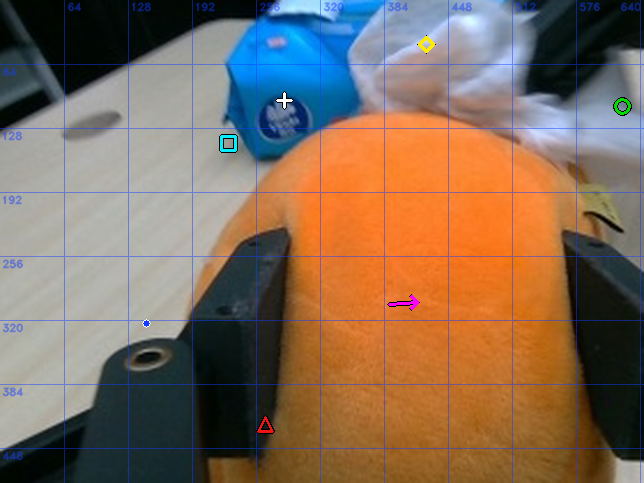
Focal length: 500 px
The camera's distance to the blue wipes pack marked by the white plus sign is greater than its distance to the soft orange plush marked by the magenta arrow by 8.8 inches.
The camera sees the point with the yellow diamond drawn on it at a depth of 4.5 inches.
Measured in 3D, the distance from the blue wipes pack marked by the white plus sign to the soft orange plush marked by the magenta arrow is 9.7 inches.
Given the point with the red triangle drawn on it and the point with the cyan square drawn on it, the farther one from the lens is the point with the cyan square drawn on it.
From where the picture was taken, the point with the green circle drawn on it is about 4.9 inches away.
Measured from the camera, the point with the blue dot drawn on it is 9.9 inches away.
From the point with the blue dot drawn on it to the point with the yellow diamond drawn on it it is 7.6 inches.
